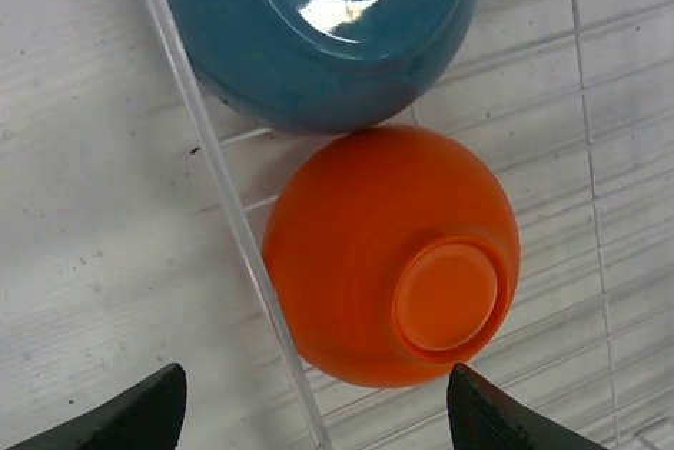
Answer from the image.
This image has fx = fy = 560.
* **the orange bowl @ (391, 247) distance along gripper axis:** 6.0 centimeters
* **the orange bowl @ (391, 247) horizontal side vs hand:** Right
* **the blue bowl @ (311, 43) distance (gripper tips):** 10.3 centimeters
